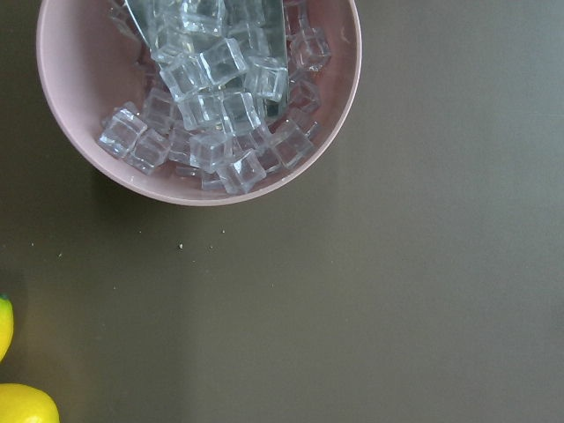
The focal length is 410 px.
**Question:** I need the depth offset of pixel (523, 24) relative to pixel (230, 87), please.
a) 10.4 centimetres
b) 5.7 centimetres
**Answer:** a)

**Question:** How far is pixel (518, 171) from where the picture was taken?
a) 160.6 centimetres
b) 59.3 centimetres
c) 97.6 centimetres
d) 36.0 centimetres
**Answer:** d)

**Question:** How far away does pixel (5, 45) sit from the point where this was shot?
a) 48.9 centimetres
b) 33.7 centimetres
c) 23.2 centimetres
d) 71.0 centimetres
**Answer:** b)

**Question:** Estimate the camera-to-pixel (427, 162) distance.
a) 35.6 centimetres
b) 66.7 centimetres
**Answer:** a)

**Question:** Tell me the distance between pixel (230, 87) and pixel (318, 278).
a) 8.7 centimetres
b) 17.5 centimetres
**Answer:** b)

